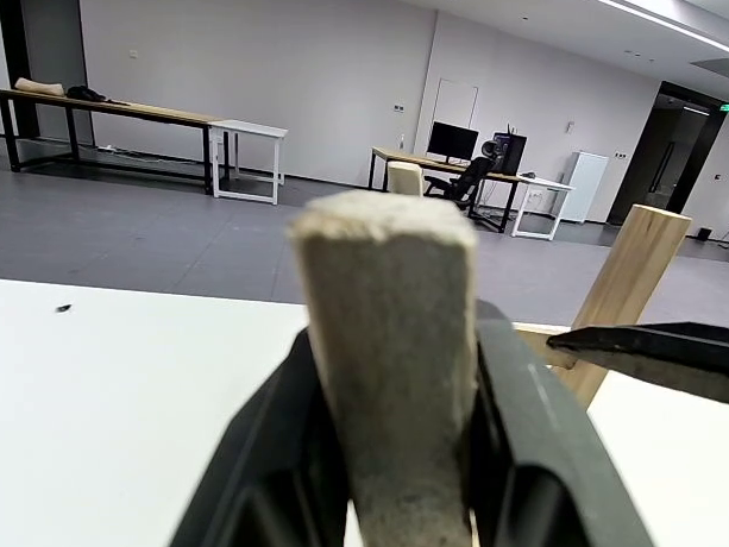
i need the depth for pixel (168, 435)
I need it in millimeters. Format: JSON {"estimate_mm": 287}
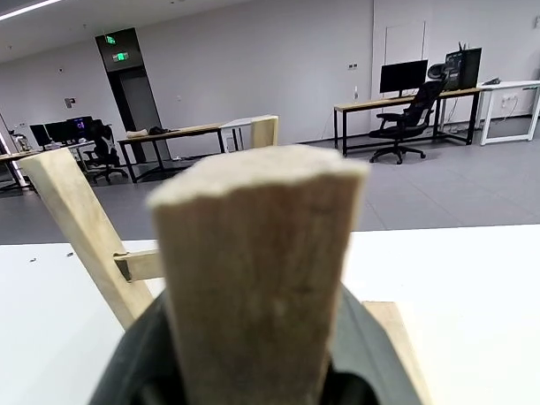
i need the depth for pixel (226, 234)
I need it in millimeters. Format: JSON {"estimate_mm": 46}
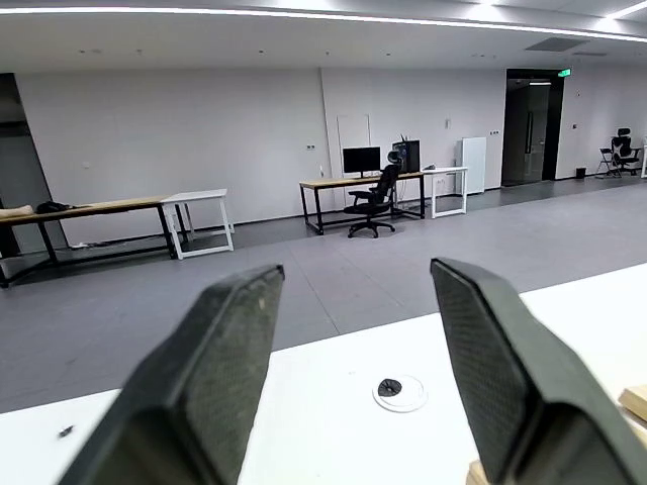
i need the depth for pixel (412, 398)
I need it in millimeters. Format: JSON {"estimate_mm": 347}
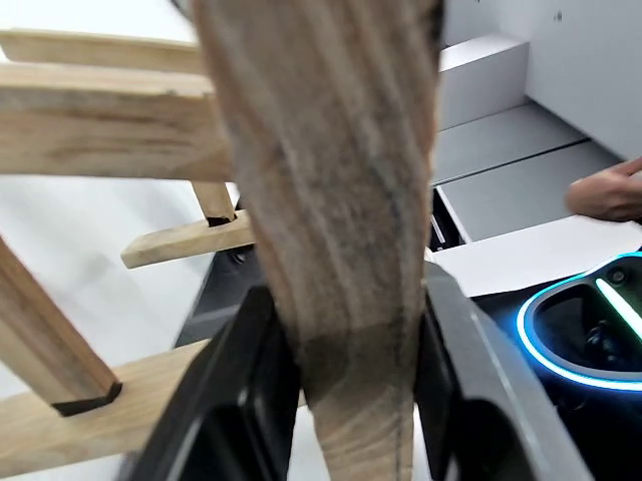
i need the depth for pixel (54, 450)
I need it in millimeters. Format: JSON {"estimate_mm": 105}
